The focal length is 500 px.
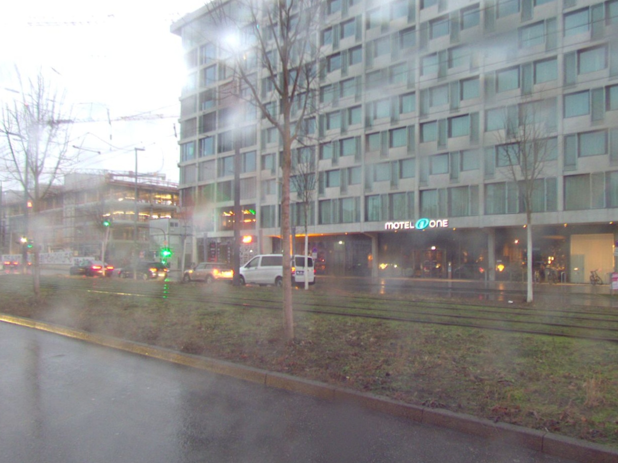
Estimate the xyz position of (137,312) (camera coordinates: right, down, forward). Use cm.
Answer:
(-433, 200, 1268)

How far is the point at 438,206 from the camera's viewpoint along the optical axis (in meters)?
41.0

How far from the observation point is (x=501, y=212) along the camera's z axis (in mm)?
37432

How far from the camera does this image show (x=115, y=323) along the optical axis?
10.3 metres

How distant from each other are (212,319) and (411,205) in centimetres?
3383

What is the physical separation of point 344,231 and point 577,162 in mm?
20798

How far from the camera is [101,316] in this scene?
38.8 ft

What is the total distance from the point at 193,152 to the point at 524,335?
213 feet

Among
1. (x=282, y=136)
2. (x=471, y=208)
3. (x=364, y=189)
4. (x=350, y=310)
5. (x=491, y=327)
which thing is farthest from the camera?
(x=364, y=189)

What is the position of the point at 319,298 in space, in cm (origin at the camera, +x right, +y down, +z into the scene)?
(37, 223, 1706)

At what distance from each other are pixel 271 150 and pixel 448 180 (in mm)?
21849

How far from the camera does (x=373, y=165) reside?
4577 cm

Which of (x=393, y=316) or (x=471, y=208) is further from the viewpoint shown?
(x=471, y=208)

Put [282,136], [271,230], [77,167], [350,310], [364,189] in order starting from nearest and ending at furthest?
[282,136] < [350,310] < [77,167] < [364,189] < [271,230]

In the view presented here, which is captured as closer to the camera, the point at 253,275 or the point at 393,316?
the point at 393,316

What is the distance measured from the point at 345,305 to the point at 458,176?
2854 centimetres

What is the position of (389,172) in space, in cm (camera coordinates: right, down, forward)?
(720, -510, 4452)

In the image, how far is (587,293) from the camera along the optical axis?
1101 inches

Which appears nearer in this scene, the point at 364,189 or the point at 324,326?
the point at 324,326

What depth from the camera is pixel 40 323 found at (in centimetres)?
1036

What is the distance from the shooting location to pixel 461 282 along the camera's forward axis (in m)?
39.3

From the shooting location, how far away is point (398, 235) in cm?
4575

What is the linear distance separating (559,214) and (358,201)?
1775 centimetres
